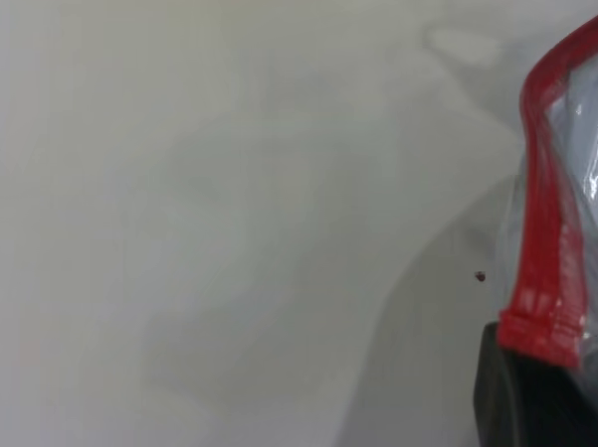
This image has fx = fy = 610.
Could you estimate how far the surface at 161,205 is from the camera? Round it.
27 cm
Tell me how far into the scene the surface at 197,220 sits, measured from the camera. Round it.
27 cm
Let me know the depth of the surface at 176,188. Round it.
27 cm
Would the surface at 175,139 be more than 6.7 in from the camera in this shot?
yes
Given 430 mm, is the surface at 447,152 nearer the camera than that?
yes
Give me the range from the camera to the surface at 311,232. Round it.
26 cm
